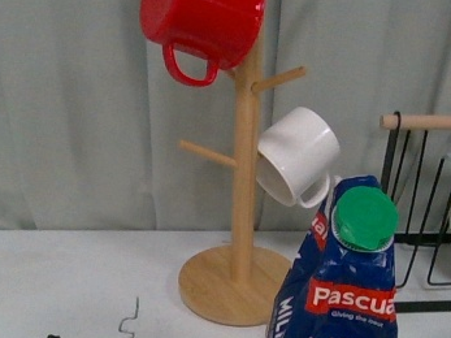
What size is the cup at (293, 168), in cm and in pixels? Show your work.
Actual size ≈ 9.2 cm
Edges: (284, 205), (308, 109)
Apparent size = sqrt((308 - 284)^2 + (205 - 109)^2) = 99 px
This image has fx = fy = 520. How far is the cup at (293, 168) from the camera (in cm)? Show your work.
Distance = focal length * actual size / apparent size = 520 * 9.2 / 99 = 48.3 cm
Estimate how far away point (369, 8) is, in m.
0.464
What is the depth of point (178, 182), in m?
0.577
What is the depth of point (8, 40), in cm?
47.2
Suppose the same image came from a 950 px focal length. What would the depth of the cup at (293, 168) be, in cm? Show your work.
Distance = focal length * actual size / apparent size = 950 * 9.2 / 99 = 88.3 cm
